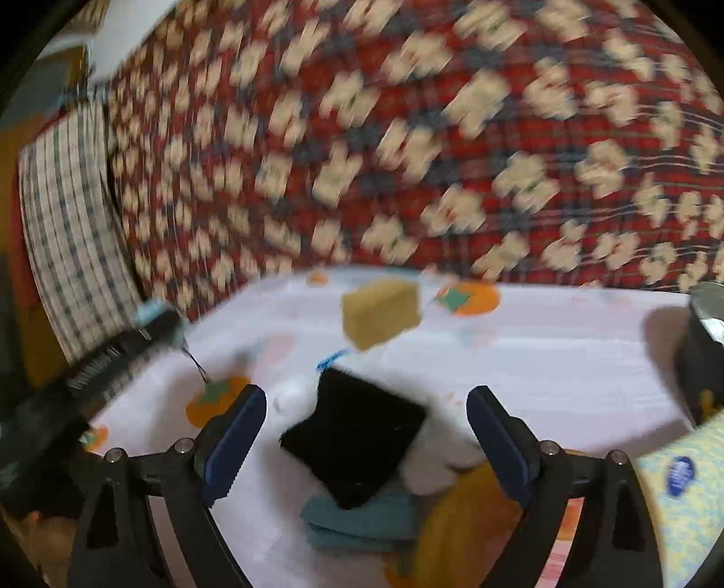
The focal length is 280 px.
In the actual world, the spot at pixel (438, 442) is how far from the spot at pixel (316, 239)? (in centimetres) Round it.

about 35 centimetres

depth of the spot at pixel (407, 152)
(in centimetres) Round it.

about 29 centimetres

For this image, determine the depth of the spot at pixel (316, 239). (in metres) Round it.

about 0.43 metres

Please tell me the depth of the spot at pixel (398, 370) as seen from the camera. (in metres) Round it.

about 0.27 metres

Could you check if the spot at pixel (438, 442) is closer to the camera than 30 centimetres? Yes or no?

yes

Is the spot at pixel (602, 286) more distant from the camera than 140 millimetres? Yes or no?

yes

